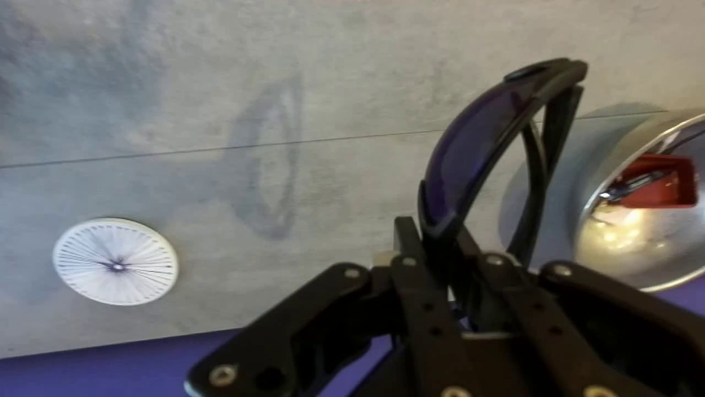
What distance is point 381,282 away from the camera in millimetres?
125

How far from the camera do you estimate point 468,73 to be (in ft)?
1.145

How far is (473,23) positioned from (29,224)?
1.389 feet

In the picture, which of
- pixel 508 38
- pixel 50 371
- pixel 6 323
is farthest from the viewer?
pixel 50 371

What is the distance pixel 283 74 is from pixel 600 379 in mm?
305

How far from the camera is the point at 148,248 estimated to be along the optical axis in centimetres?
39.1

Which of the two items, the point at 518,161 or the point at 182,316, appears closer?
the point at 518,161

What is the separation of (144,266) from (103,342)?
13.1 cm

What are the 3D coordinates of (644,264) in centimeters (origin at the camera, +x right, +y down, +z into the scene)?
(34.1, 7.6, 47.7)

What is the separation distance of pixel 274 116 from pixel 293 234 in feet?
0.420

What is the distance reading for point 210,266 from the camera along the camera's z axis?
422mm

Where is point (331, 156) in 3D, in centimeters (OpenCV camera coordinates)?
(-2.2, -4.1, 37.4)

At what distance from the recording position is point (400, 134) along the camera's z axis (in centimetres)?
37.2

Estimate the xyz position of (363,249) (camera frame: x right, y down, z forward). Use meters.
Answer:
(0.009, 0.054, 0.440)

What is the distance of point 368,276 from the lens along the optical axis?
120 mm

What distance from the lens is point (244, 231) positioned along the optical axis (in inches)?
15.93

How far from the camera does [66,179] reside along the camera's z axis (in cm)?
34.7

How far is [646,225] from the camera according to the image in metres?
0.464

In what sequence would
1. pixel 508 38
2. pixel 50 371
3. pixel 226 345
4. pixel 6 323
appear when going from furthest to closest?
1. pixel 50 371
2. pixel 6 323
3. pixel 508 38
4. pixel 226 345

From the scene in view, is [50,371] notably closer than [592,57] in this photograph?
No

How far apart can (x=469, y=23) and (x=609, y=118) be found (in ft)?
0.588

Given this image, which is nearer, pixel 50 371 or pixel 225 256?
pixel 225 256

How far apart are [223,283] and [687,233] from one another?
0.529 metres
